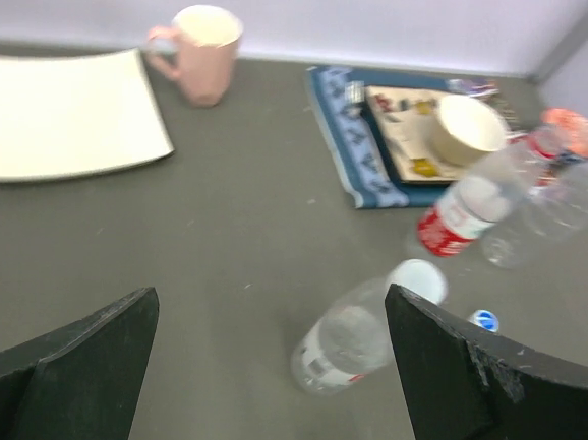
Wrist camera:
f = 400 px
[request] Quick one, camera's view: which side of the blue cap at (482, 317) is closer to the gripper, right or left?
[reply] Left.
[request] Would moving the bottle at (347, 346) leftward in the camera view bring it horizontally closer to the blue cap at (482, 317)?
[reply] No.
